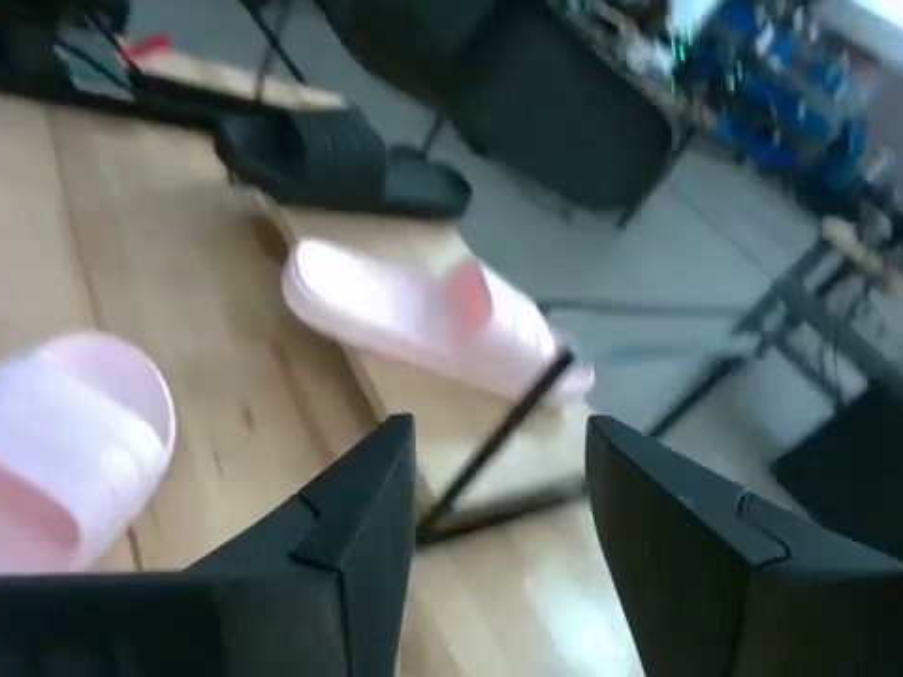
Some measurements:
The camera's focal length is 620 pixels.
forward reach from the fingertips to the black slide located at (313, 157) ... 16.4 inches
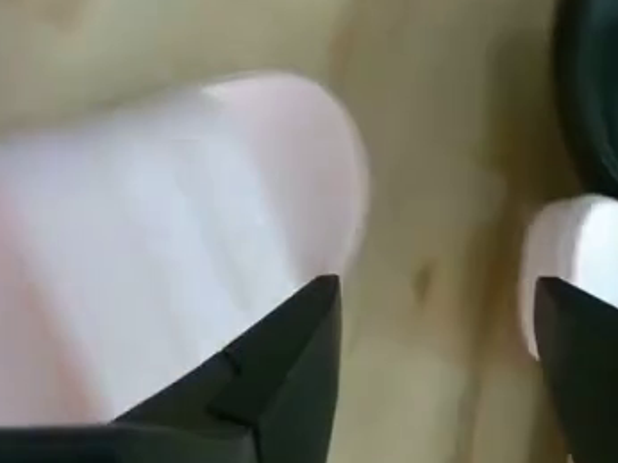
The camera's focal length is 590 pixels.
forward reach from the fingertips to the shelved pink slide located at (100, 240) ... 1.6 inches
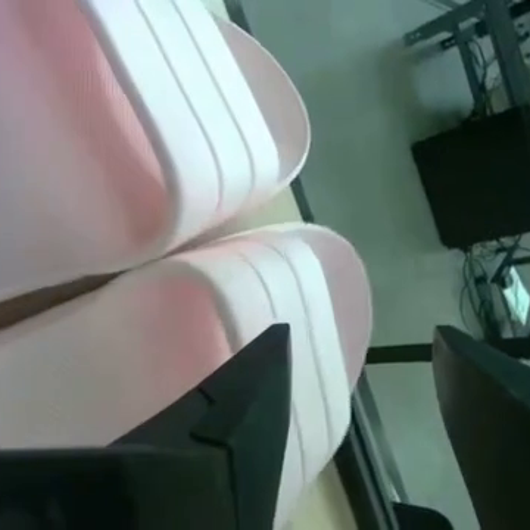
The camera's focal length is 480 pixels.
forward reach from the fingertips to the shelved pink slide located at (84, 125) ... 2.6 inches
